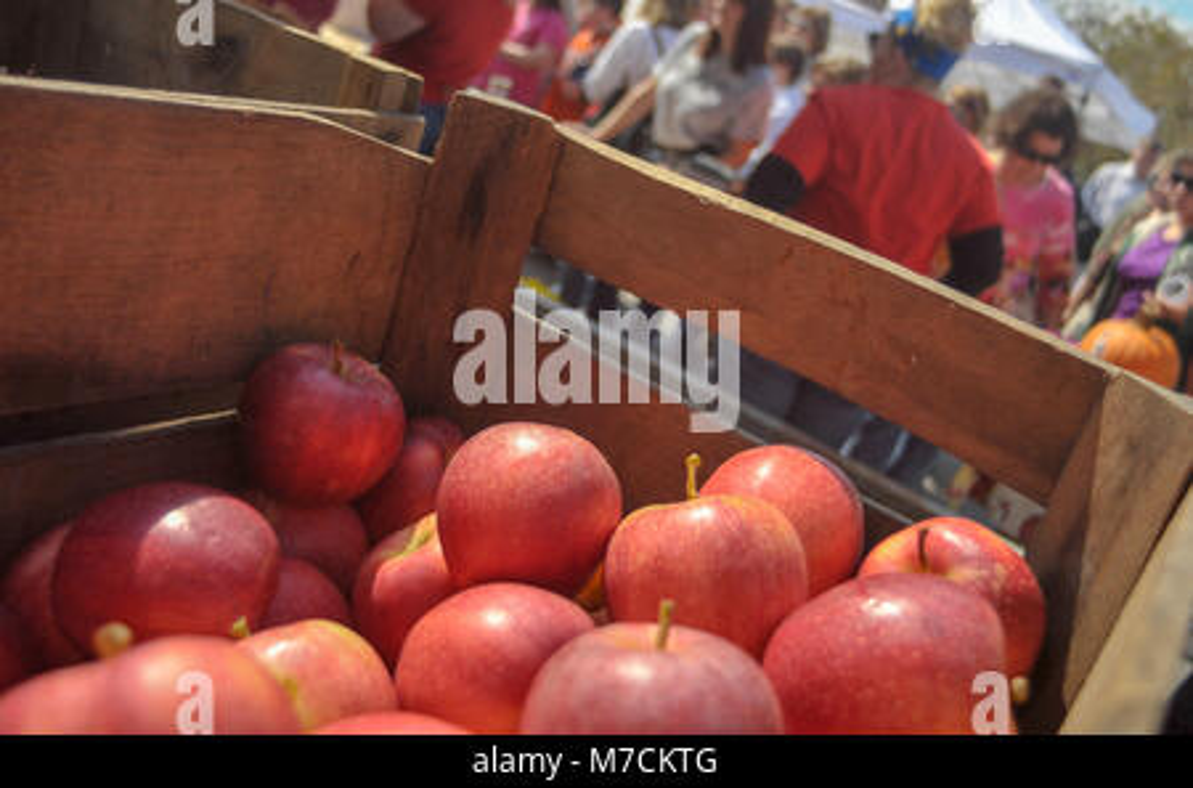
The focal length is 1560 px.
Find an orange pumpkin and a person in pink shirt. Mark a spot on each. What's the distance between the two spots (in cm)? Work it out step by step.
Orange pumpkin: pixel (1136, 348), depth ≈ 429.0 cm
Person in pink shirt: pixel (1035, 208), depth ≈ 463.4 cm
Difference across the image ≈ 46.4 cm
Depth difference = 463.4 - 429.0 = 34.4 cm
Distance = sqrt(difference across the image^2 + depth difference^2) = sqrt(46.4^2 + 34.4^2) = 57.8 cm
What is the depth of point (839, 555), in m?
2.345
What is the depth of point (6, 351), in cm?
220.7
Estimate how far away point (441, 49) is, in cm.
400.9
